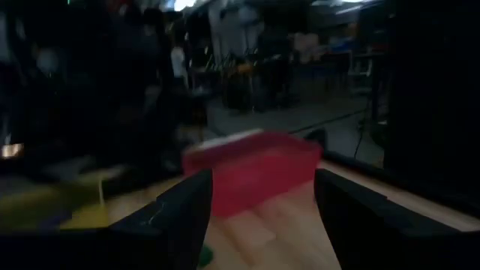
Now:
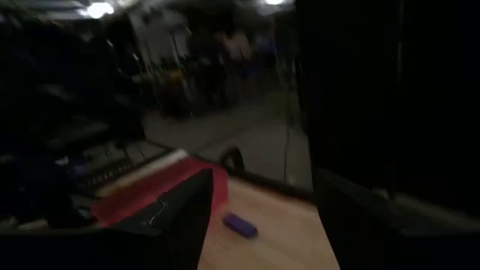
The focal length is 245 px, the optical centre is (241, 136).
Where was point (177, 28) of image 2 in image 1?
[250, 23]
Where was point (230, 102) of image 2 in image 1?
[293, 101]
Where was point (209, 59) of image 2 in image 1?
[281, 55]
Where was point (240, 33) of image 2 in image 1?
[312, 31]
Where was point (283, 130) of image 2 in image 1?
[349, 135]
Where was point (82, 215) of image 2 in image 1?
[166, 167]
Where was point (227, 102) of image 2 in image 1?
[290, 101]
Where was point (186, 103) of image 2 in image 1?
[249, 97]
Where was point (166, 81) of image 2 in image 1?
[233, 74]
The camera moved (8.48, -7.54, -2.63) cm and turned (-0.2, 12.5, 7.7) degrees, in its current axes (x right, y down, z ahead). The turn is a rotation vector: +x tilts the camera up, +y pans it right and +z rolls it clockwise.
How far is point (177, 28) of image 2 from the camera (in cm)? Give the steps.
In image 1: (250, 23)
Lens distortion: small
With the camera's turn undone = (250, 23) rotated by (0.2, -12.5, -7.7) degrees = (180, 23)
Parallax in y = 23 - 28 = -5 px, too small to triangulate
Estimated depth: about 448.3 cm
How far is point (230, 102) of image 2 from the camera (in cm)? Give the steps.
In image 1: (293, 101)
Lens distortion: small
With the camera's turn undone = (293, 101) rotated by (0.2, -12.5, -7.7) degrees = (234, 98)
Parallax in x = 234 - 230 = 4 px, too small to triangulate
Estimated depth: about 494.0 cm
